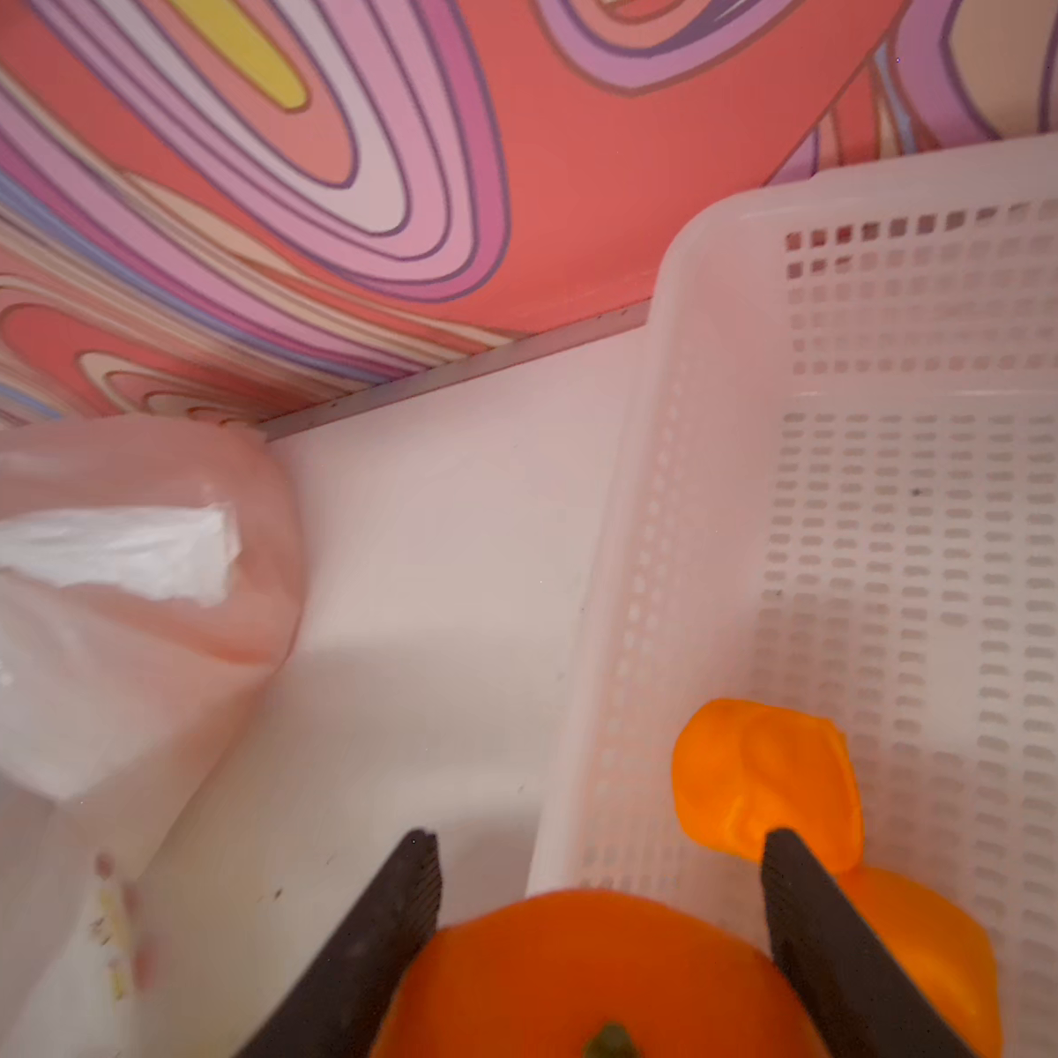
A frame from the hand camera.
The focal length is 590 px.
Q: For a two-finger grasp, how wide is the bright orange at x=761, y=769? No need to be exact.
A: Somewhere near 7 centimeters.
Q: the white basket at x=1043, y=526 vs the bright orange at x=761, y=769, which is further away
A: The white basket, by depth.
